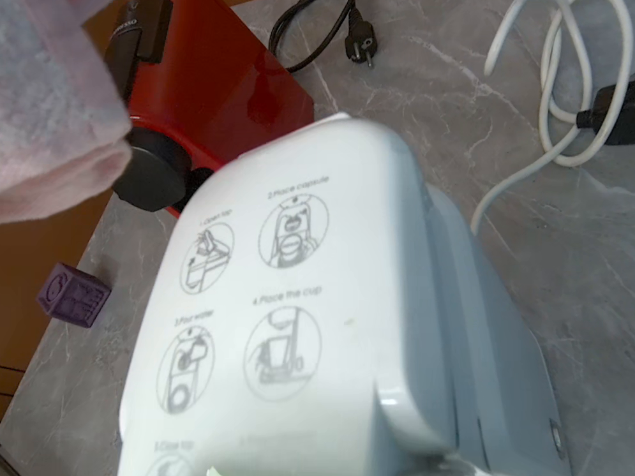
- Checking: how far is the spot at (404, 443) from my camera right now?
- 8.6 cm
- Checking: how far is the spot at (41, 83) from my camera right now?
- 10.8 cm
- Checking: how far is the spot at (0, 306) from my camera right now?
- 64.4 cm
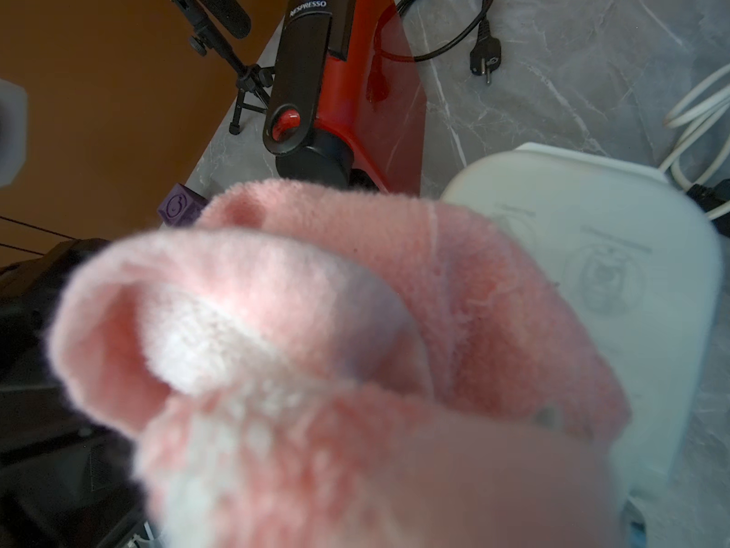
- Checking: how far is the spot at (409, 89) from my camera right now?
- 35.7 cm
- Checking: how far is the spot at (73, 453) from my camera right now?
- 8.8 cm
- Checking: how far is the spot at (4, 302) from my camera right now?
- 11.2 cm
